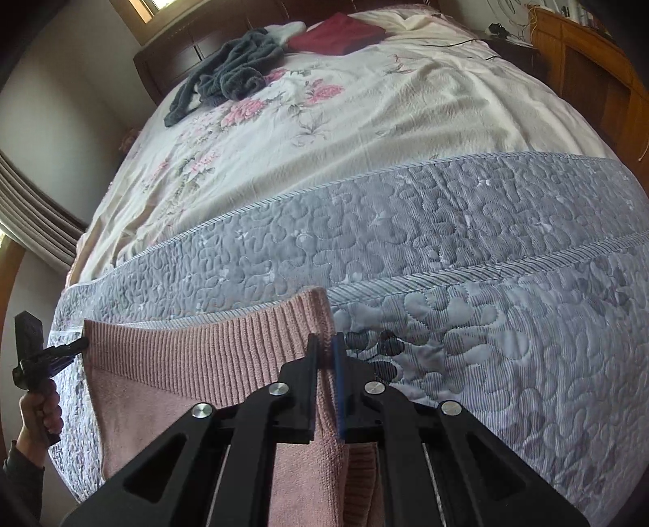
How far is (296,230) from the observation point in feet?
0.948

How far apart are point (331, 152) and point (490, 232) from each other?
24.2 cm

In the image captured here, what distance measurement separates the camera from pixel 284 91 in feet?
1.683

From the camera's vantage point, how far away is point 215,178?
0.453m

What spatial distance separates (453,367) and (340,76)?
63.6 centimetres

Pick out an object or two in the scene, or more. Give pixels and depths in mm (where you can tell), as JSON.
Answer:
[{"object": "ribbed hem", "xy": [195, 349]}, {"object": "dark red cloth", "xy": [336, 35]}, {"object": "dark grey fleece garment", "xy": [226, 80], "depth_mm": 576}, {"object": "quilt", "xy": [445, 227], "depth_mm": 218}, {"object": "cream floral sheet", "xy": [325, 121], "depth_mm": 399}]

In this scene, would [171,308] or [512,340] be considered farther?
[171,308]

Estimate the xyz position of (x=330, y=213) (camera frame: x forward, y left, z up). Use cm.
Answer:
(28.1, -0.7, 7.2)

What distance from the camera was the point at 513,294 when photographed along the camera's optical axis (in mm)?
161

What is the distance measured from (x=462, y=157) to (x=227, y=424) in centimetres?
33.4

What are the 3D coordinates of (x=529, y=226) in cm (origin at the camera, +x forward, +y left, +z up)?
(18.3, -20.4, 5.0)

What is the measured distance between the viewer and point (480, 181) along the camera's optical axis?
0.227 meters

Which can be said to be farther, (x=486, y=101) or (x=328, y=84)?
(x=328, y=84)

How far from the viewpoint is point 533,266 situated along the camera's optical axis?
0.164 meters

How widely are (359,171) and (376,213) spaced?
8.0 centimetres

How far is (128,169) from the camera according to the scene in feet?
2.384

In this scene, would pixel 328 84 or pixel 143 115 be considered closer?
pixel 328 84

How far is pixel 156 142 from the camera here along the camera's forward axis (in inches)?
29.37
